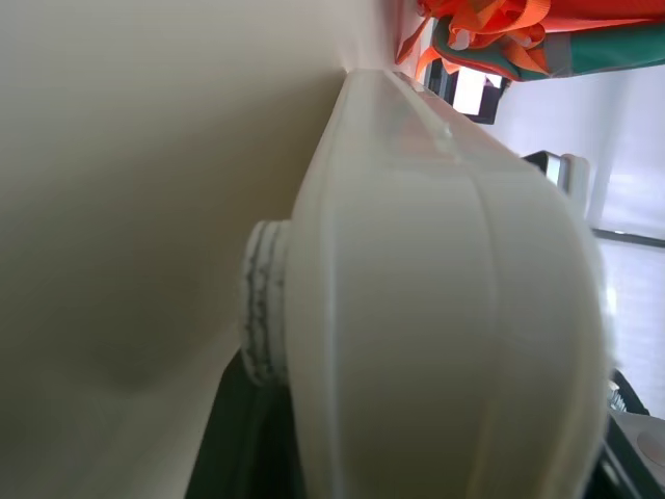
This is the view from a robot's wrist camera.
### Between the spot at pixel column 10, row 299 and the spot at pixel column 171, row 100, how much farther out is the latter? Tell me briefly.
Estimated 2.6cm.

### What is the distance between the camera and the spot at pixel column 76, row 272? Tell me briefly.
Roughly 7.6cm.

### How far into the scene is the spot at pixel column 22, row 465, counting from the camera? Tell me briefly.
About 7.1cm from the camera.

